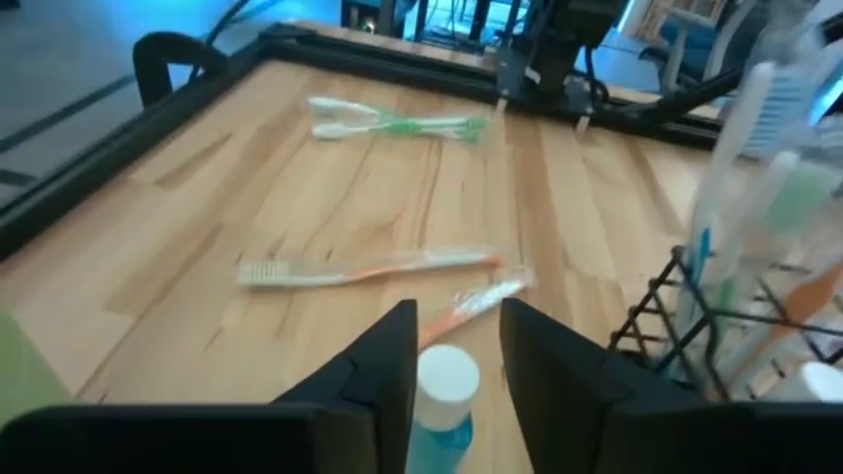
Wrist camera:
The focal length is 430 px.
If a function returns true when its first argument is farther from the camera, does `check(the small blue bottle seen at x=445, y=394, the orange-handled brush seen at x=362, y=270)` return true? -> no
Which of the small blue bottle seen at x=445, y=394 or the orange-handled brush seen at x=362, y=270 sits with a smaller gap to the image's upper border? -> the orange-handled brush
If I tell the robot to shift its gripper rightward in the camera frame, will that help it reach the orange-handled brush seen at x=362, y=270? -> no
